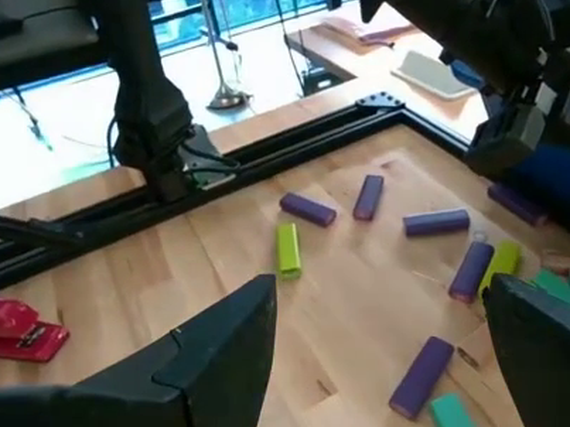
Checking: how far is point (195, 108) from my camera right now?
253.0 cm
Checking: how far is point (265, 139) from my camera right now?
71.4 cm
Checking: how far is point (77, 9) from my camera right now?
90.4 cm
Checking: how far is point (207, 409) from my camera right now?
6.5 cm
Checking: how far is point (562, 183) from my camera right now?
47.2 cm
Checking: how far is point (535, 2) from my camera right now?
27.0 cm
